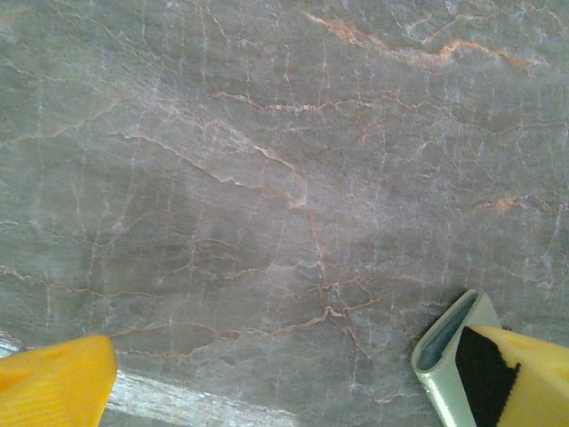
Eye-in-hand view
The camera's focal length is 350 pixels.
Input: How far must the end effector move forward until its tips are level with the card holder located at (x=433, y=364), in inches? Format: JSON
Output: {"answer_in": 3.5}
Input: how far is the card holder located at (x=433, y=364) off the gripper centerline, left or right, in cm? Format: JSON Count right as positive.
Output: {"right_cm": 9.4}
